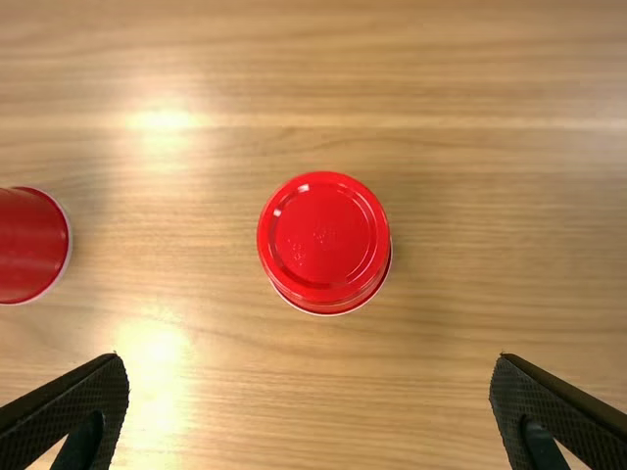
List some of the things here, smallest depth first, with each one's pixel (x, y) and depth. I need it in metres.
red plastic cup: [323, 241]; 0.177 m
red plastic cup: [35, 241]; 0.276 m

